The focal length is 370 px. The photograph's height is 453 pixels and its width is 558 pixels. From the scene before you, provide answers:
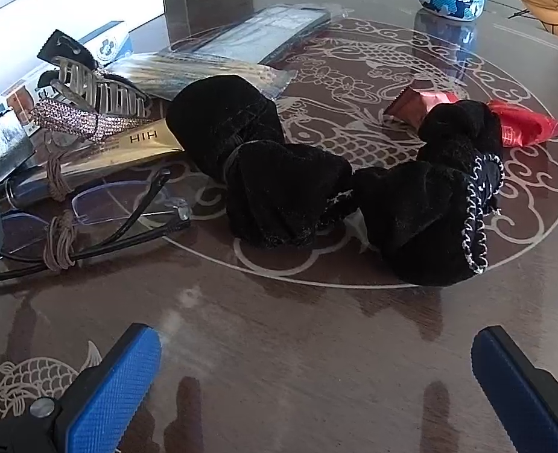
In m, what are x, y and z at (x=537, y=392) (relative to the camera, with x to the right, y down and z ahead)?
(0.060, 0.040, 0.066)

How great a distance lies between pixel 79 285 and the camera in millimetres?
159

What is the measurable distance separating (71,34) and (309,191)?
32.7 cm

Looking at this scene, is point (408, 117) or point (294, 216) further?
point (408, 117)

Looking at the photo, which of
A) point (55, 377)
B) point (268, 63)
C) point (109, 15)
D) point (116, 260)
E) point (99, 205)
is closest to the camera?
point (55, 377)

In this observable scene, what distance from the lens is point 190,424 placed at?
4.37 inches

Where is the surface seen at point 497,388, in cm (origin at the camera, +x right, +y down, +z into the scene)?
(6.1, 4.7, 8.5)

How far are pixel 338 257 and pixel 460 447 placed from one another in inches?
3.47

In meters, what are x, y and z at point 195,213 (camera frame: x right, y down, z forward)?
(-0.040, -0.006, 0.174)

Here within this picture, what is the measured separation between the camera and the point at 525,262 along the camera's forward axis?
141mm

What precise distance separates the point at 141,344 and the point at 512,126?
21.3cm

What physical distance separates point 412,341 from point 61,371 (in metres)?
0.142

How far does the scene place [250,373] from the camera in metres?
0.121

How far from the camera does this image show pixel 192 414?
0.113m

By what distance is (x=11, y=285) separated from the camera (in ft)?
0.545

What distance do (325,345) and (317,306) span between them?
1.6cm

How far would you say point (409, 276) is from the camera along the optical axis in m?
0.136

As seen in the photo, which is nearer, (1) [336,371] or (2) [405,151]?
(1) [336,371]

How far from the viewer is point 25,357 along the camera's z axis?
0.442ft

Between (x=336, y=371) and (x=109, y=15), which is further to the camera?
(x=109, y=15)

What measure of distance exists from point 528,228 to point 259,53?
21.7 centimetres

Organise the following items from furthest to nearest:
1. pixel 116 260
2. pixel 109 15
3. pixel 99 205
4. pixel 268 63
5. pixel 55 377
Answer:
pixel 109 15, pixel 268 63, pixel 99 205, pixel 116 260, pixel 55 377

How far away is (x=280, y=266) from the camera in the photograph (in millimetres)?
148
